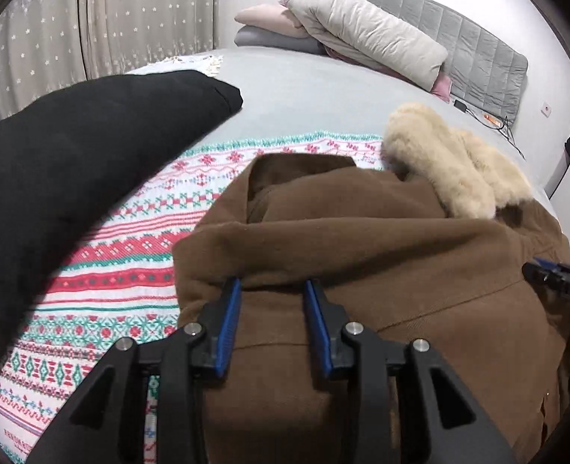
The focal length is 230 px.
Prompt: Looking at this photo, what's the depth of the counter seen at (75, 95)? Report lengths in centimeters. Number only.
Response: no counter in view

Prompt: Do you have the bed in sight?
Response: yes

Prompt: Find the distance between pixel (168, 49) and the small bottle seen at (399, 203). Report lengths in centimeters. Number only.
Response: not visible

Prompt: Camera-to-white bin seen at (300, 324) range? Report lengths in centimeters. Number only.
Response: not in the image

